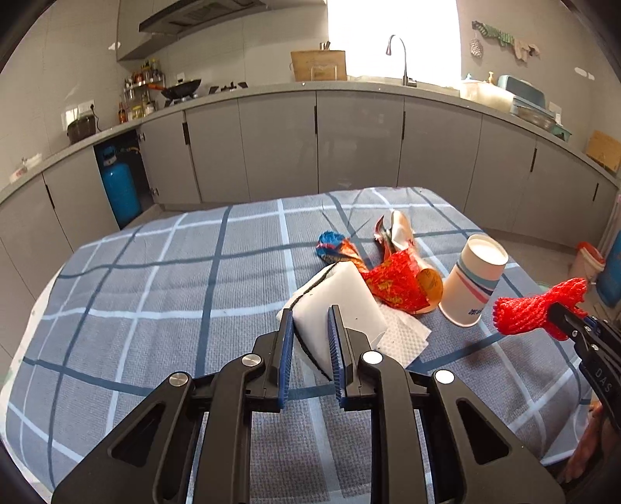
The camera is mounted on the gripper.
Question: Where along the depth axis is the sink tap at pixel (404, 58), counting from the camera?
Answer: Roughly 1.051 m.

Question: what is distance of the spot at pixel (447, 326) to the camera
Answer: It's 0.226 m away.

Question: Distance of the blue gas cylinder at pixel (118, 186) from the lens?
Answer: About 1.243 m.

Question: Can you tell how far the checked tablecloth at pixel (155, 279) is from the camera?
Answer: Close to 0.298 m.

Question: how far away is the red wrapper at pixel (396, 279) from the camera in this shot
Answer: 0.220 m or so.

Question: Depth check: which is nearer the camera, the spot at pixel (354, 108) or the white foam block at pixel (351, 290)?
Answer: The closer one is the white foam block at pixel (351, 290).

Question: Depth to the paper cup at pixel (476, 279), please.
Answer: Roughly 0.196 m from the viewpoint.

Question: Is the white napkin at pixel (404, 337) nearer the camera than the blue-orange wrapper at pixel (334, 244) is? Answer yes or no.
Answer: yes

